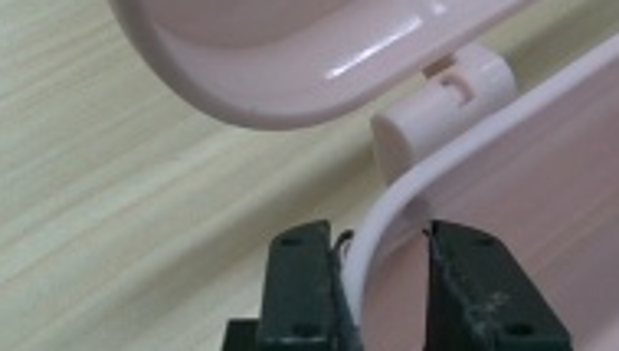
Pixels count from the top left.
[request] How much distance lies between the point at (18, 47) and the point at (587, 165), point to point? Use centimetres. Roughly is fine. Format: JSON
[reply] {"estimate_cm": 20}
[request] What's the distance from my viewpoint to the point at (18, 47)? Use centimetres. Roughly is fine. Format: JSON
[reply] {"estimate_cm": 26}
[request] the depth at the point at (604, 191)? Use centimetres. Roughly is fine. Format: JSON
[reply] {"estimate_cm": 21}
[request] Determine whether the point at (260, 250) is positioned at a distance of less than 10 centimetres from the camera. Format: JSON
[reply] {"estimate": false}
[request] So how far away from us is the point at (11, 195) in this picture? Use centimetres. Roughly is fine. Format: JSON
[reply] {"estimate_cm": 23}
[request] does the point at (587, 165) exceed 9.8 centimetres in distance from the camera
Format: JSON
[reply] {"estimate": true}
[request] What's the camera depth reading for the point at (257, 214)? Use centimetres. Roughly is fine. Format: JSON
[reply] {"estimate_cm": 23}
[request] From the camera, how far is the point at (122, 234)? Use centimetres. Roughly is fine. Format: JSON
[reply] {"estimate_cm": 23}
